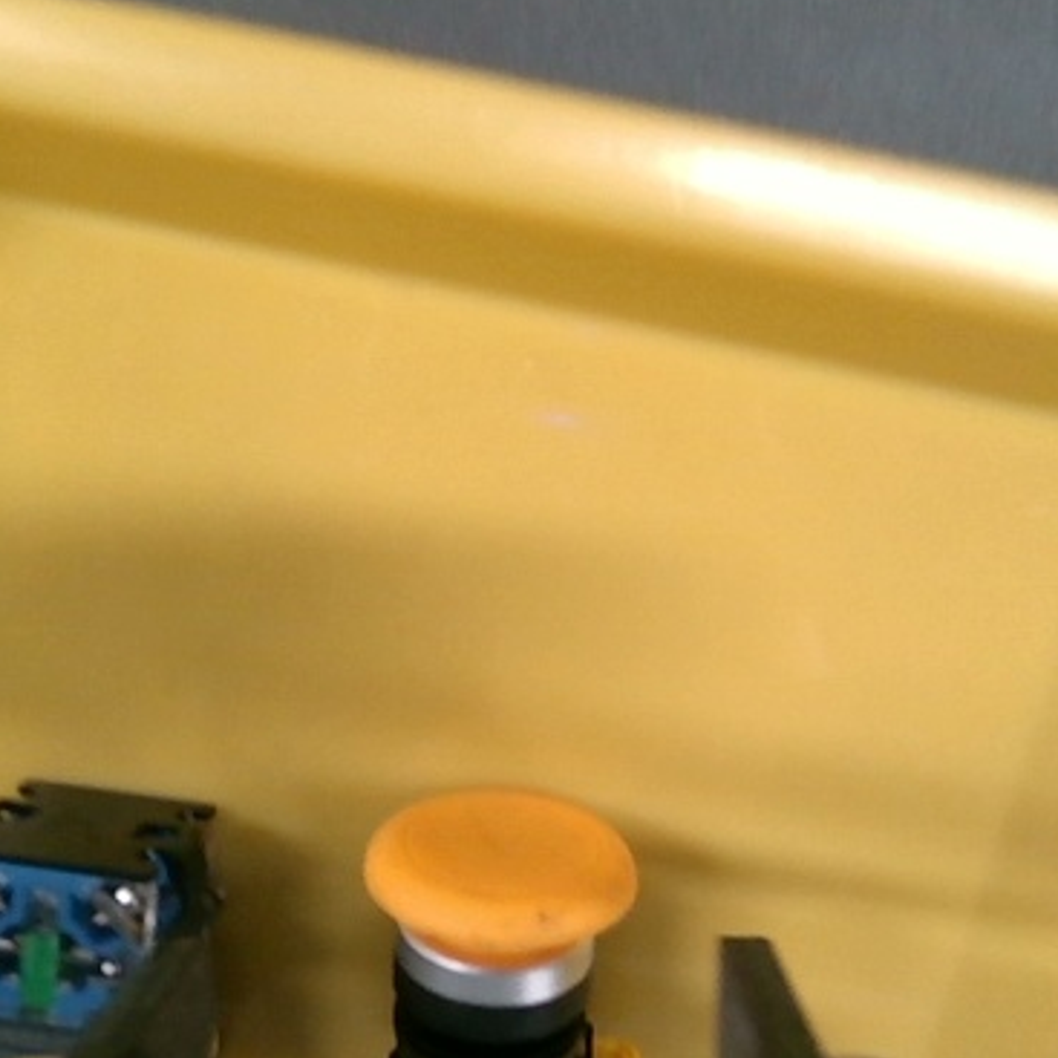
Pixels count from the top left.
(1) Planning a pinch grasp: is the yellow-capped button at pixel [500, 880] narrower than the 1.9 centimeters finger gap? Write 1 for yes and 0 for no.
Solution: 0
